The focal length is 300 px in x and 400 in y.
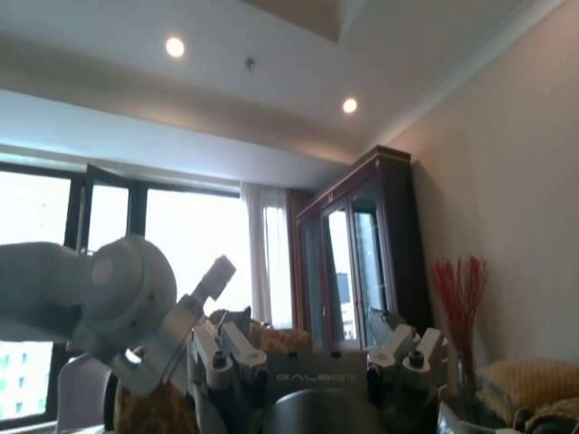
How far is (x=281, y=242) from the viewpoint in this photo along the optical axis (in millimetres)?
3232
